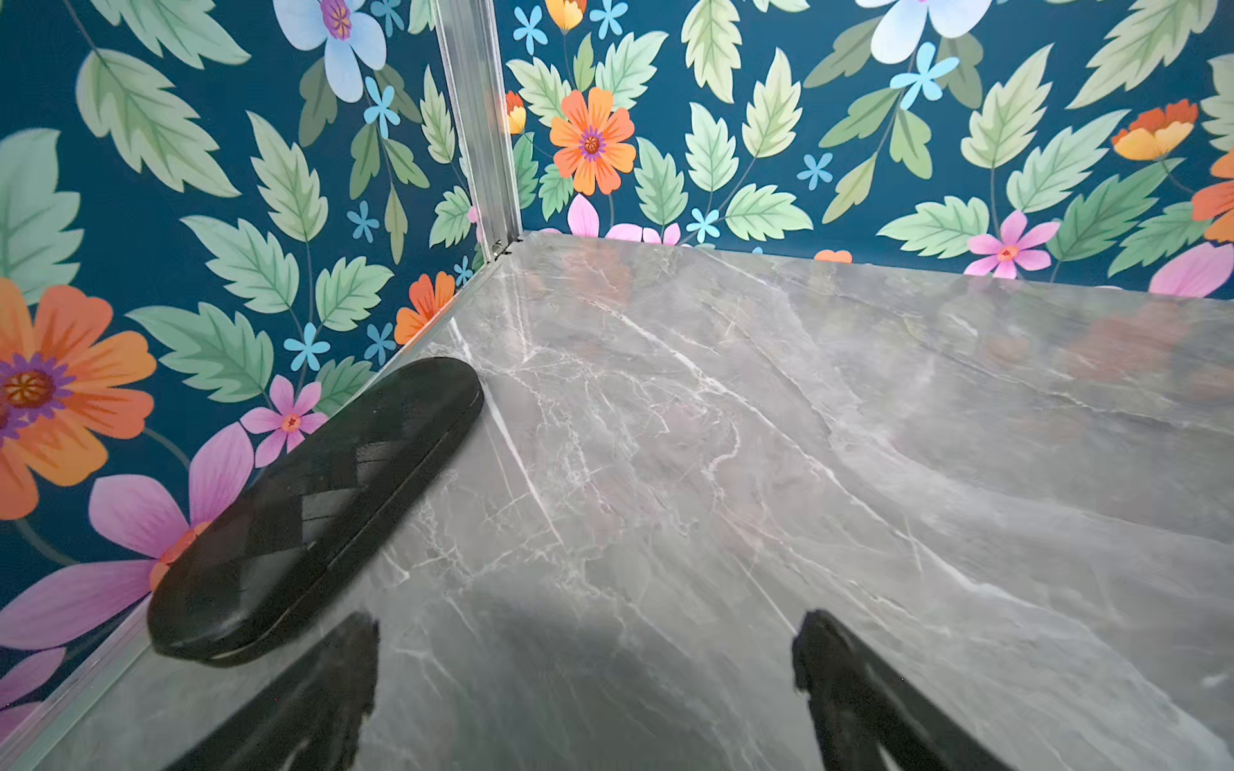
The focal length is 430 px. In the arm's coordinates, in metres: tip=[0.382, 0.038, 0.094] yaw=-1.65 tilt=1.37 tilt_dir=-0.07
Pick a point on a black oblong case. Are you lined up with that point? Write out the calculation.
Black oblong case: pixel (280, 552)
Going straight down, the gripper lands at: (604, 750)
Offset right in the image: about -0.125 m
Offset up in the image: about 0.051 m
Image right, in the arm's axes = (cos(yaw), sin(yaw)) = (cos(-1.65), sin(-1.65)) = (-0.079, -0.997)
Image up, in the arm's axes = (-sin(yaw), cos(yaw)) = (0.997, -0.079)
Move = offset right * image right + offset up * image up = -0.125 * (-0.079, -0.997) + 0.051 * (0.997, -0.079) = (0.061, 0.121) m
Goal = tip + move = (0.382, 0.038) + (0.061, 0.121) = (0.443, 0.159) m
Length of the move = sqrt(0.061^2 + 0.121^2) = 0.136 m
Lined up (within 0.02 m)? 0.136 >= 0.02, so no
